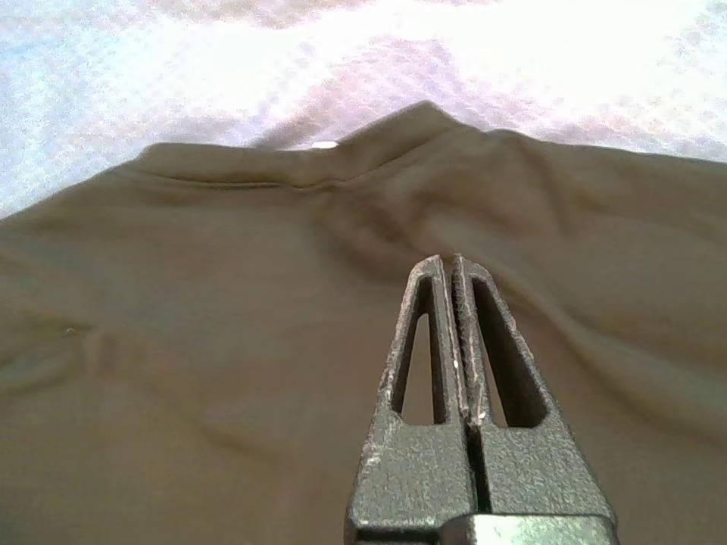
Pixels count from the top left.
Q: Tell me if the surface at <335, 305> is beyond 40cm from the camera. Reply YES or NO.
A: NO
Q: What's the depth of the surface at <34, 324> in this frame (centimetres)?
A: Estimated at 29.9cm.
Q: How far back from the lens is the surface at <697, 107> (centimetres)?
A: Somewhere near 19.9cm.
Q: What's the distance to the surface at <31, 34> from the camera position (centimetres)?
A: 32.1cm from the camera.
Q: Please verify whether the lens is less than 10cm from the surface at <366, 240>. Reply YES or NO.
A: NO
